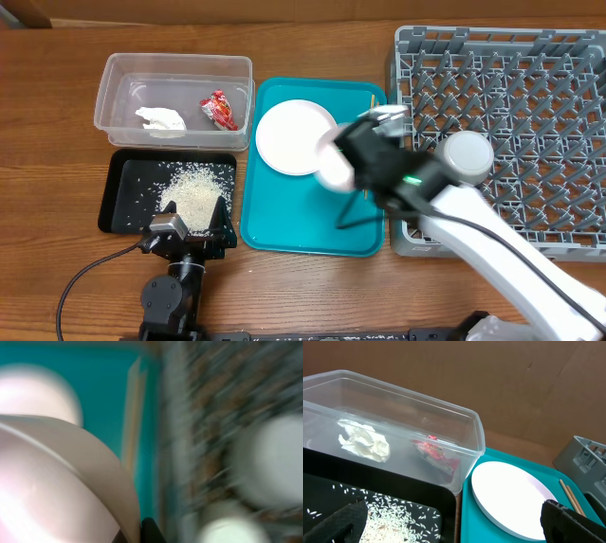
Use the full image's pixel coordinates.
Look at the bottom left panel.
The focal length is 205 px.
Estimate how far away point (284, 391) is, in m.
0.337
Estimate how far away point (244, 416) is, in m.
0.322
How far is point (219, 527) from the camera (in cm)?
18.9
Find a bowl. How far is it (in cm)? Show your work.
Pixel: (288, 460)
Edges: (275, 417), (297, 504)
Size in pixels = √((297 - 275)² + (504 - 417)²) = 90 px
Actual size ≈ 9.8 cm
Distance from the camera = focal length · actual size / size in pixels = 205 · 9.8 / 90 = 22.3 cm
